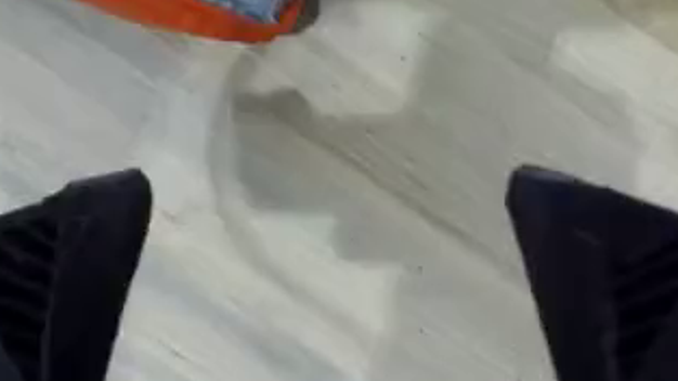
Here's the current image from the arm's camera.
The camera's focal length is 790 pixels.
**Question:** Distance, the surface at (356, 102) to the surface at (180, 135)? Report lengths in meters.
**Answer:** 0.090 meters

**Question:** The surface at (79, 22) from the surface at (605, 14), distance? Report lengths in meters.
**Answer:** 0.256 meters

**Question:** So how far away from us is the surface at (605, 14) in this picture? Report lengths in meters.
**Answer:** 0.375 meters

